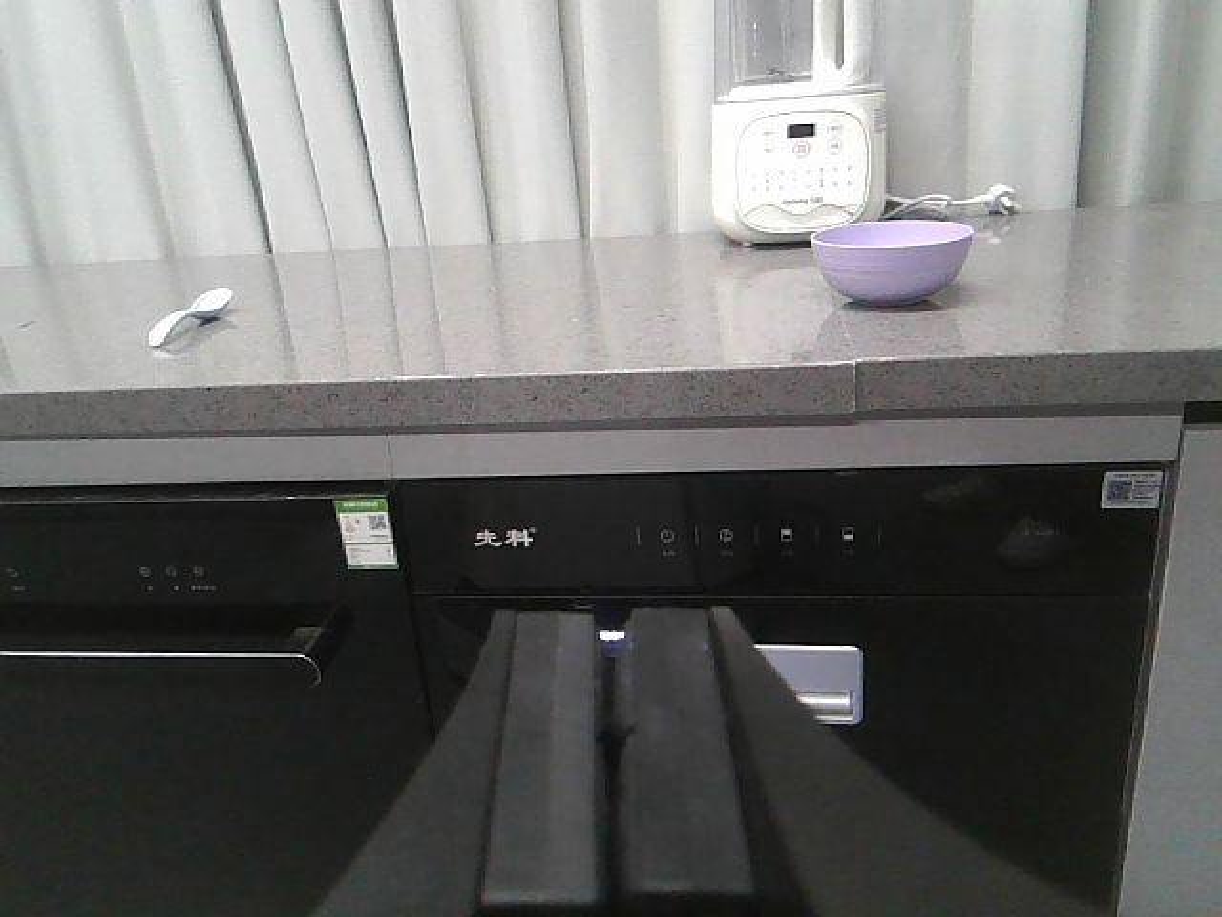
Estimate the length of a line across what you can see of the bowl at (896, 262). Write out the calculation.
True size ≈ 11.7 cm
Edges: (818, 262), (963, 262)
Size in the image = 963 − 818 = 145 px
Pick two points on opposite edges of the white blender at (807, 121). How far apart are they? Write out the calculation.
True size ≈ 19.3 cm
Edges: (713, 121), (884, 121)
Size in the image = 884 − 713 = 171 px
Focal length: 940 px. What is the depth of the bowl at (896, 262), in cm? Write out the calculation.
Depth = focal length × true size / size in the image = 940 × 11.7 / 145 = 75.8 cm
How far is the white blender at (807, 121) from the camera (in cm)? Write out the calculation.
Depth = focal length × true size / size in the image = 940 × 19.3 / 171 = 106.1 cm
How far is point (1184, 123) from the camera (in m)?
1.216
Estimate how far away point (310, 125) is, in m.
1.322
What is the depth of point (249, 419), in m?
0.772
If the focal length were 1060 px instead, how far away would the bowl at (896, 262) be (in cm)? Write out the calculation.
Depth = focal length × true size / size in the image = 1060 × 11.7 / 145 = 85.5 cm
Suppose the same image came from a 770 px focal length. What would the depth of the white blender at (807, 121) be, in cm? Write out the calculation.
Depth = focal length × true size / size in the image = 770 × 19.3 / 171 = 86.9 cm
